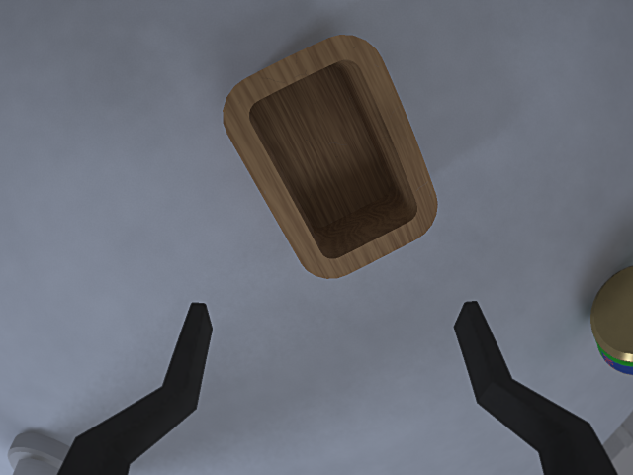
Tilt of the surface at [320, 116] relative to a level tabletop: 0 deg
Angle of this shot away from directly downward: 25 deg
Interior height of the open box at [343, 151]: 34 millimetres
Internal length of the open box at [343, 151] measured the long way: 67 millimetres
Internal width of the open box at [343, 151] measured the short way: 42 millimetres
